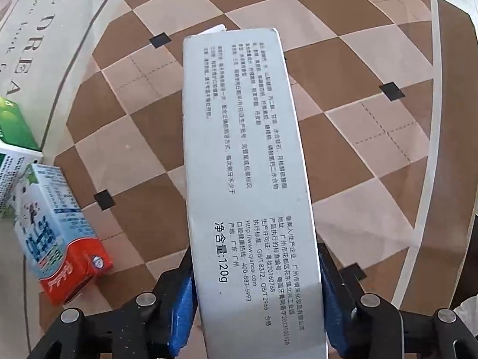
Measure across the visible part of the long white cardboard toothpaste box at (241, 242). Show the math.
True size ≈ 4.7 cm
Opposite edges: (191, 249), (315, 233)
Apparent size = sqrt((315 - 191)^2 + (249 - 233)^2) = 125 px
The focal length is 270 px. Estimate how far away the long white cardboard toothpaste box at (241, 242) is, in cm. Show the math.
Depth = focal length * true size / apparent size = 270 * 4.7 / 125 = 10.2 cm
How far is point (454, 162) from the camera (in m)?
0.151
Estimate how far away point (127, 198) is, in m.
0.163
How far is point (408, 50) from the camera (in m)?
0.159
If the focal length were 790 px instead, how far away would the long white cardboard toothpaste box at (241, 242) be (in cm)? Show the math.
Depth = focal length * true size / apparent size = 790 * 4.7 / 125 = 29.7 cm
